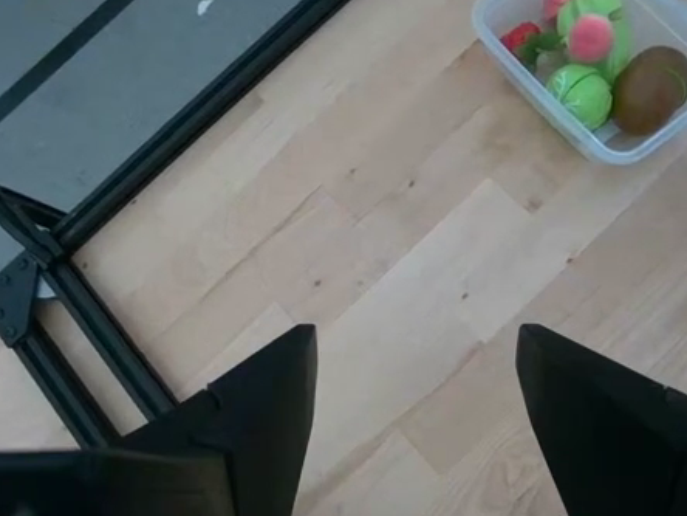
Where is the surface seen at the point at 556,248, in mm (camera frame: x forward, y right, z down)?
(377, 165, -7)

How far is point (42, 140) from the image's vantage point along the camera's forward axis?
1537mm

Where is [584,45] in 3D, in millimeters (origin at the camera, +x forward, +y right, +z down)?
(348, 173, -152)

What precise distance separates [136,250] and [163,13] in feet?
4.468

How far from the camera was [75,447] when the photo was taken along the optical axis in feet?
1.359

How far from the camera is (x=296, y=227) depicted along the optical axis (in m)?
0.422

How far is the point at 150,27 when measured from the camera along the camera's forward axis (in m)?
1.538

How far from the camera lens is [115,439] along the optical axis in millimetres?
401

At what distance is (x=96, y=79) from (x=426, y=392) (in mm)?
1546

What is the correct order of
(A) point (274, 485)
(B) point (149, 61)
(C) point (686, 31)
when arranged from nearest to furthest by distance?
(A) point (274, 485)
(C) point (686, 31)
(B) point (149, 61)

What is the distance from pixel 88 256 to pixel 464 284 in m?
0.326

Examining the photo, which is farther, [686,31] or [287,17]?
[287,17]

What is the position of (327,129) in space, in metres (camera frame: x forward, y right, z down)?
(0.434, -0.013, -0.110)

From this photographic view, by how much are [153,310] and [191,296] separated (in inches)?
1.36

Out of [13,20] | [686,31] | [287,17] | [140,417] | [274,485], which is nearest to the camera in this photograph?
[274,485]

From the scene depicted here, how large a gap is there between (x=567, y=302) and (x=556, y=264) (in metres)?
0.031

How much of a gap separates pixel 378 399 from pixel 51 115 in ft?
5.131

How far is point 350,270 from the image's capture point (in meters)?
0.405

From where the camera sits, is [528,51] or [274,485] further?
[528,51]

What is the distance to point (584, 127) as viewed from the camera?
13.43 inches

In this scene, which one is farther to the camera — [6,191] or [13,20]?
[13,20]

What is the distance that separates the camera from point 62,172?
1495 millimetres

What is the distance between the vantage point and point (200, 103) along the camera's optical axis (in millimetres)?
443
